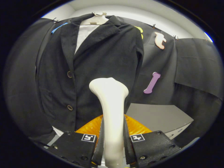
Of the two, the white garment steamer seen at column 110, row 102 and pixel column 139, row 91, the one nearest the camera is the white garment steamer seen at column 110, row 102.
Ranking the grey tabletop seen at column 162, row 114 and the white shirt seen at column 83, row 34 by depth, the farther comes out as the grey tabletop.
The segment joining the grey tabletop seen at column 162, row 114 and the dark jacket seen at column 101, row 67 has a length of 47 centimetres.
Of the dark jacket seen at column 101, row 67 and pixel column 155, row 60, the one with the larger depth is pixel column 155, row 60.
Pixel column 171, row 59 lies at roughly 69 centimetres from the camera.
